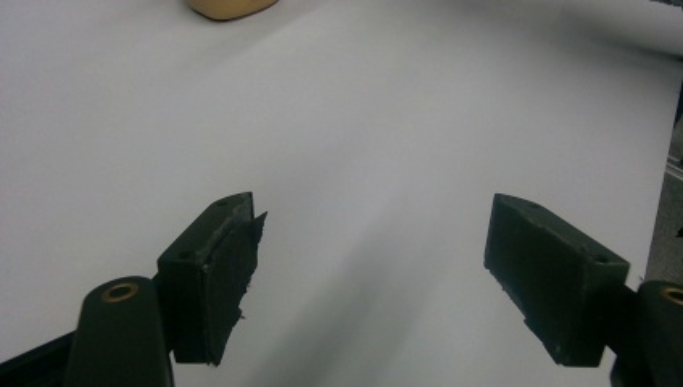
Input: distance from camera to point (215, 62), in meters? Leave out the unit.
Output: 0.245
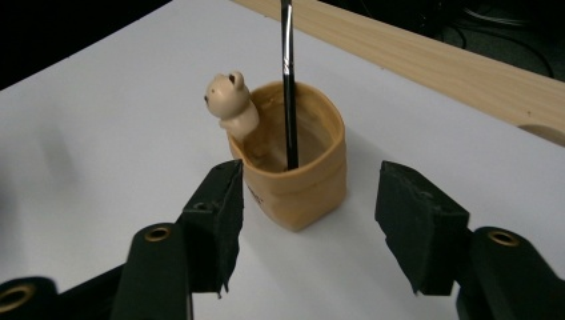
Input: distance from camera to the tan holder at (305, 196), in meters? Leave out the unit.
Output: 0.175
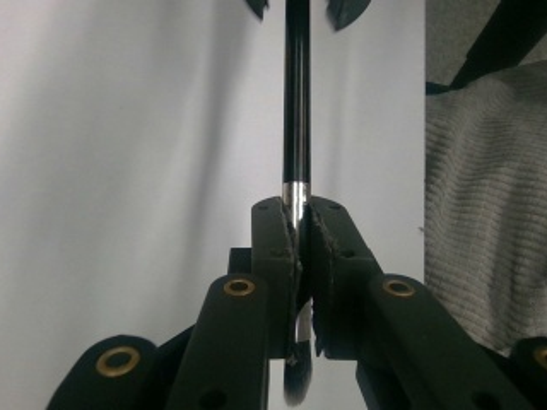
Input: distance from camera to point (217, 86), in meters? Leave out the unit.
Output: 0.184
